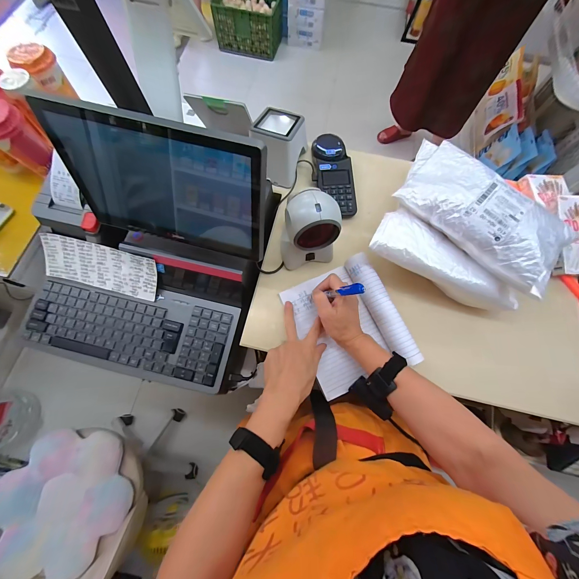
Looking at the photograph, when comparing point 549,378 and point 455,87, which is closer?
point 549,378

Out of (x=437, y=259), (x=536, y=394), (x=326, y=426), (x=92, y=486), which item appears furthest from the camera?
(x=92, y=486)

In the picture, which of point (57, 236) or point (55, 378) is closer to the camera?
point (57, 236)

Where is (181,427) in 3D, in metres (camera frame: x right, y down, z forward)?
(-0.490, 0.630, 1.183)

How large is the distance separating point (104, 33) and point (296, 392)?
49.6 cm

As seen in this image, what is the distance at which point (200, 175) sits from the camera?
3.991 feet

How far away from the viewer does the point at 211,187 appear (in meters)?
1.28

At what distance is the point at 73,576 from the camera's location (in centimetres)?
66.1

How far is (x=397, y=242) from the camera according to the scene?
1.381ft

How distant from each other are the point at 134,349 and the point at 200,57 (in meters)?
2.32

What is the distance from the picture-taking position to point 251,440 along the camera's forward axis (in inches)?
12.37

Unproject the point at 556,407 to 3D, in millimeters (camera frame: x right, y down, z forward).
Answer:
(472, 208, 459)

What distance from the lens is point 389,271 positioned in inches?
19.99

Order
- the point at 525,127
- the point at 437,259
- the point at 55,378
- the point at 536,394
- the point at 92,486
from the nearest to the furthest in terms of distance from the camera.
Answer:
the point at 437,259, the point at 536,394, the point at 92,486, the point at 55,378, the point at 525,127

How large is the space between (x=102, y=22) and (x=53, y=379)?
144.0 centimetres

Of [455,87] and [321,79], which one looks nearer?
[455,87]

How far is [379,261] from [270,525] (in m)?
0.43

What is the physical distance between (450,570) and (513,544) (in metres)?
0.06

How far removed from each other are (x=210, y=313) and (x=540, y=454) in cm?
76.8

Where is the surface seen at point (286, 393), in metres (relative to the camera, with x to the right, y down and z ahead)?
(-0.004, 0.140, 0.350)

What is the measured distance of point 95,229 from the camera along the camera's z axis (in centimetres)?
46.0

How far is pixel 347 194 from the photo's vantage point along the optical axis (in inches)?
21.31

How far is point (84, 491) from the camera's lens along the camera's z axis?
2.376ft
